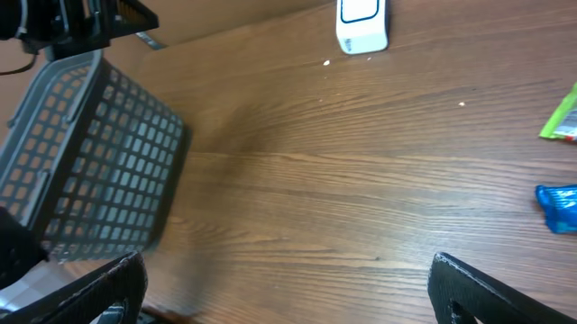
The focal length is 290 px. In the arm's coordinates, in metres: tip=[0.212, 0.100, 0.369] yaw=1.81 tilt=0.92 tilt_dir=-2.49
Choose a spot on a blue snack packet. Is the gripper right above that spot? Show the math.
Blue snack packet: pixel (555, 197)
Spot straight below the gripper: (413, 276)
Offset right in the picture ≈ 0.168 m
Offset up in the picture ≈ 0.082 m
Picture right, in the arm's axes = (cos(yaw), sin(yaw)) = (cos(1.81), sin(1.81)) = (-0.237, 0.972)
Picture up, in the arm's axes = (-sin(yaw), cos(yaw)) = (-0.972, -0.237)
Move = offset right * picture right + offset up * picture up = 0.168 * (-0.237, 0.972) + 0.082 * (-0.972, -0.237) = (-0.120, 0.144) m
Goal = tip + move = (0.212, 0.100) + (-0.120, 0.144) = (0.092, 0.244) m
Distance to move = sqrt((-0.120)^2 + 0.144^2) = 0.187 m
Lined up (within 0.02 m)? 0.187 >= 0.02, so no
